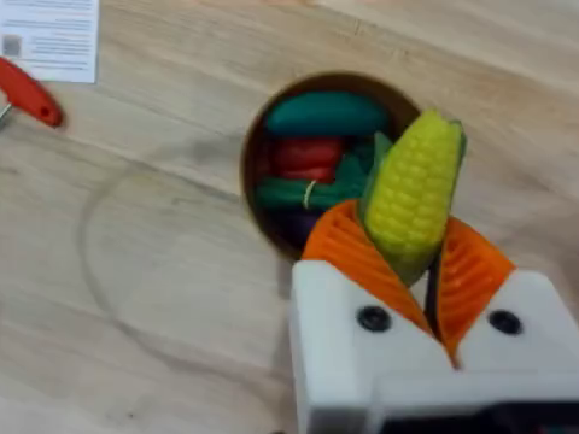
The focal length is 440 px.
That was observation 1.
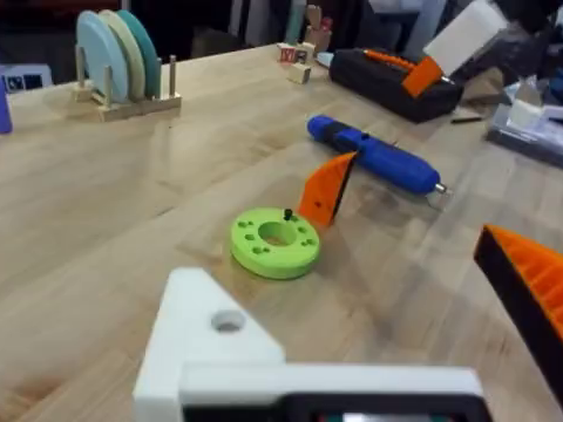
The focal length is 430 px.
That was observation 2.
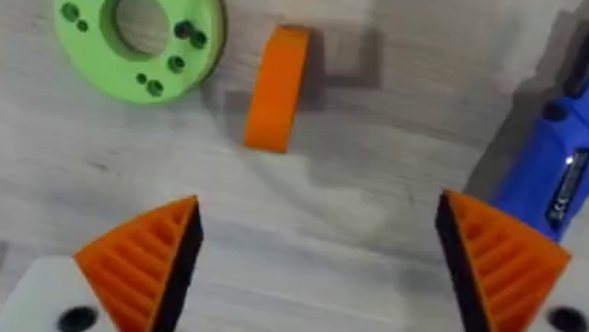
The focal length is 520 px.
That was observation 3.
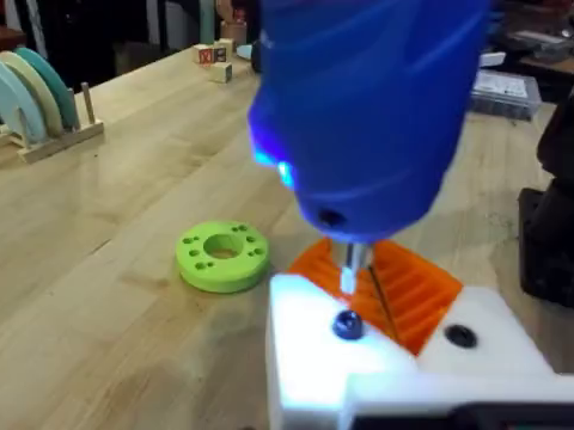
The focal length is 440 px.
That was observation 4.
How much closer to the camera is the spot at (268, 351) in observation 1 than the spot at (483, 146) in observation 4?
309 millimetres
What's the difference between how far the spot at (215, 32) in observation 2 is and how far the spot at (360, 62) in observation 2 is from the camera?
approx. 1701 millimetres
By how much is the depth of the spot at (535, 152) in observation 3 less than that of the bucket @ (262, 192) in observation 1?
70 millimetres
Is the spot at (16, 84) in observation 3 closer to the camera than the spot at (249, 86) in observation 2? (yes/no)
yes
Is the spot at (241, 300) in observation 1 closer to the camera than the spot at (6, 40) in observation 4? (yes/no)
yes
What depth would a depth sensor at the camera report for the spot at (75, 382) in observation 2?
approx. 280 millimetres
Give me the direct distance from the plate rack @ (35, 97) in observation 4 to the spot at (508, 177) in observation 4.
approx. 623 millimetres
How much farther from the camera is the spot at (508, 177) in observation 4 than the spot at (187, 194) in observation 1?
215 millimetres
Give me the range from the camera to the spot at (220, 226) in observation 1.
approx. 400 millimetres
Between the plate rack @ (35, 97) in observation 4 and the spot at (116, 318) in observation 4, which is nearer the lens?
the spot at (116, 318) in observation 4
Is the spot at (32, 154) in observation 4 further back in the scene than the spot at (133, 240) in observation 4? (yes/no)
yes
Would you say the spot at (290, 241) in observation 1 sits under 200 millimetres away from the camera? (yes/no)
no
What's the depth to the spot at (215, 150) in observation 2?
approx. 561 millimetres
